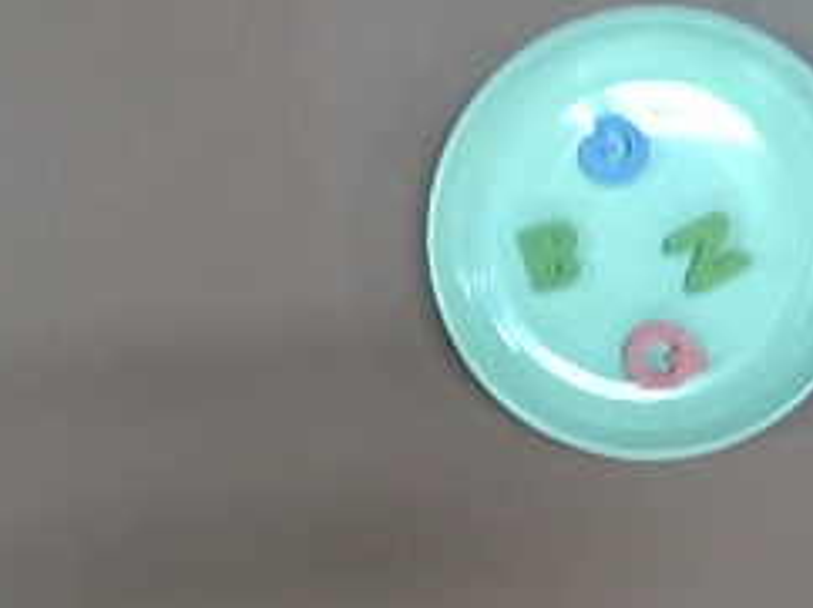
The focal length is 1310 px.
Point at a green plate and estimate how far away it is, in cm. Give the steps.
Location: (650, 196)
Opposite edges: (496, 74), (812, 390)
Size in the image = √((812 - 496)² + (390 - 74)²) = 447 px
Physical size ≈ 19.8 cm
Depth = focal length · physical size / size in the image = 1310 · 19.8 / 447 = 58.0 cm
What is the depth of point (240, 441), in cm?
62.3
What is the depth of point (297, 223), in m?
0.606
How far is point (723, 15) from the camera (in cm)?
58.1
